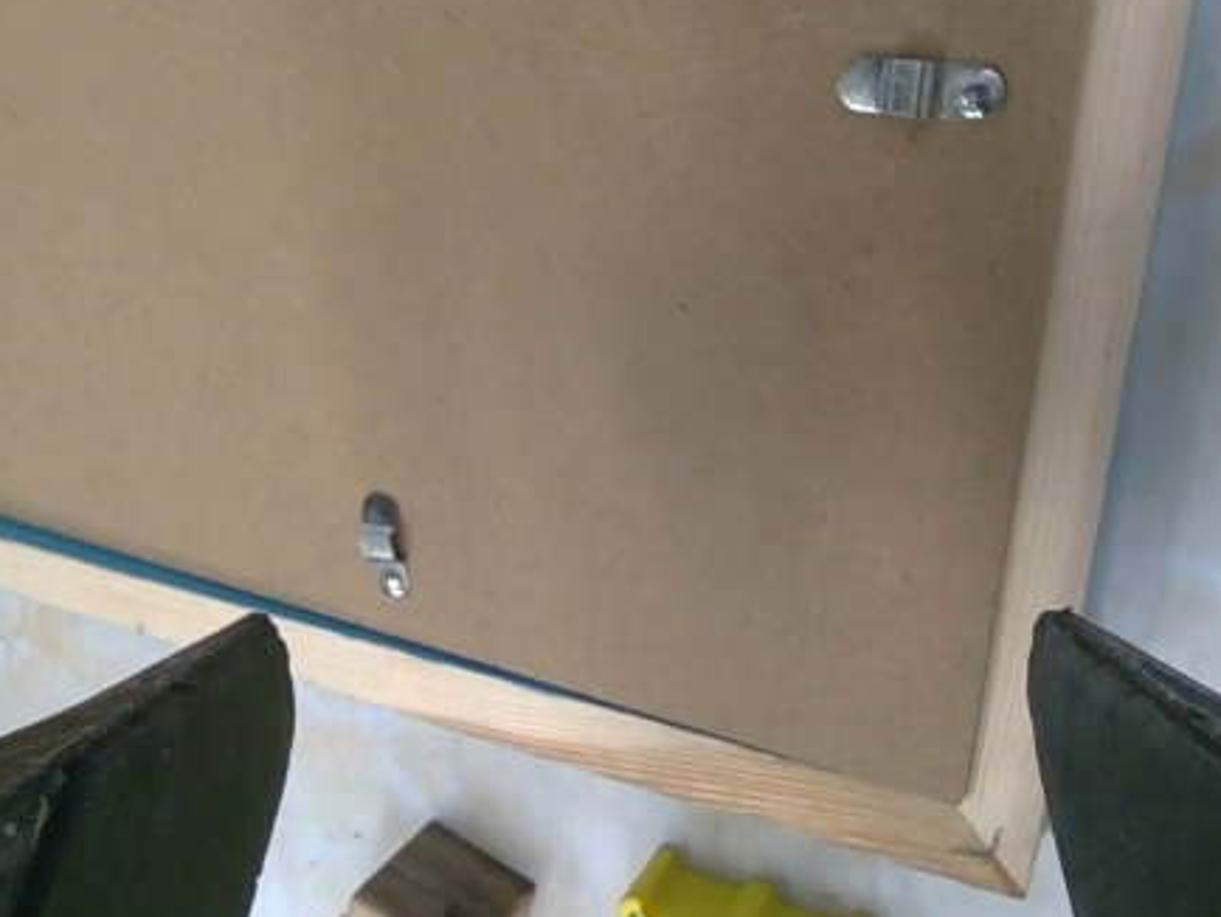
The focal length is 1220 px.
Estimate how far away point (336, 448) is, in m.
0.237
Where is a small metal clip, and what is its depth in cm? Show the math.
Pixel: (904, 88)
Opposite edges: (839, 82), (1005, 95)
Size in the image = sqrt((1005 - 839)^2 + (95 - 82)^2) = 167 px
Real size ≈ 2.4 cm
Distance from the camera = focal length * real size / size in the image = 1220 * 2.4 / 167 = 17.5 cm
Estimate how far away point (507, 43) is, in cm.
20.3
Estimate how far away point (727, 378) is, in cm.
20.0
